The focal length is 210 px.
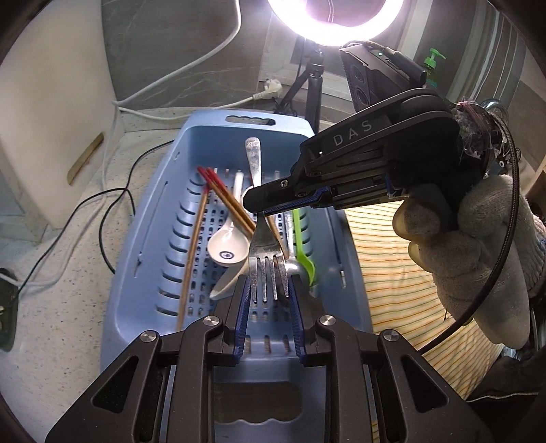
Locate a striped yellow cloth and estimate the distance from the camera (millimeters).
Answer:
(403, 272), 217 millimeters

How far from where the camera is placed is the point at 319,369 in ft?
0.333

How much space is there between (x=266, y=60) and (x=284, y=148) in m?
0.308

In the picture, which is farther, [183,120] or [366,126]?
[183,120]

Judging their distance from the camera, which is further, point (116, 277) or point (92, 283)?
point (92, 283)

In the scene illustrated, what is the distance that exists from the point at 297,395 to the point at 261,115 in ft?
1.107

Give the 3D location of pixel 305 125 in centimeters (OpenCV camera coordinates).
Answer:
(5.5, -15.4, 29.1)

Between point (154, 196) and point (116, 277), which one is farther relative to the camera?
point (154, 196)

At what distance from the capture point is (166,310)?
0.168m

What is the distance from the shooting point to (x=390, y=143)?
0.255 feet

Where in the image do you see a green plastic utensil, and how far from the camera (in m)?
(307, 263), 0.217 m

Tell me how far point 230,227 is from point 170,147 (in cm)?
11.7

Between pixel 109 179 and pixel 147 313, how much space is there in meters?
0.254

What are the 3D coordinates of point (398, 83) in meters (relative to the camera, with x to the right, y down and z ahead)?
(0.073, -0.081, 0.081)

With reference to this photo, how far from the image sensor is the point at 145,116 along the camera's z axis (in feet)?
1.101

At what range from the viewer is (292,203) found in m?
0.151

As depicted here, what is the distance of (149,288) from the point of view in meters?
0.152

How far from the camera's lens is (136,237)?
0.137 metres

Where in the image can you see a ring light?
[334, 27]

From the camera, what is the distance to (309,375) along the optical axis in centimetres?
9.9

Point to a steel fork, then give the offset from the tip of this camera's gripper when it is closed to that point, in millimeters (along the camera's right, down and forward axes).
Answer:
[268,262], offset (-1, -10, 14)

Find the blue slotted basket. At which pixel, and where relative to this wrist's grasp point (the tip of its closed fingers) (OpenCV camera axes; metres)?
(149, 245), offset (-0.101, -0.019, 0.027)
